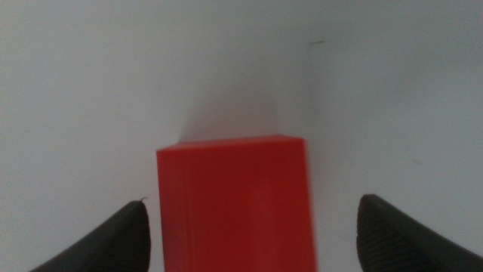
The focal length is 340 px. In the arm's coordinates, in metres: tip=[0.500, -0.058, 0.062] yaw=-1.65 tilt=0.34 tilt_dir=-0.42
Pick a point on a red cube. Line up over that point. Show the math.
Red cube: pixel (235, 203)
Going straight down, the gripper lands at: (247, 213)
Offset right in the image ≈ -0.005 m
Offset up in the image ≈ 0.004 m
Image right, in the arm's axes = (cos(yaw), sin(yaw)) = (cos(-1.65), sin(-1.65)) = (-0.079, -0.997)
Image up, in the arm's axes = (-sin(yaw), cos(yaw)) = (0.997, -0.079)
Move = offset right * image right + offset up * image up = -0.005 * (-0.079, -0.997) + 0.004 * (0.997, -0.079) = (0.004, 0.005) m
Target = tip + move = (0.500, -0.058) + (0.004, 0.005) = (0.504, -0.053) m
Length of the move = sqrt(0.004^2 + 0.005^2) = 0.006 m
Lined up already (within 0.02 m)? 0.006 < 0.02, so yes
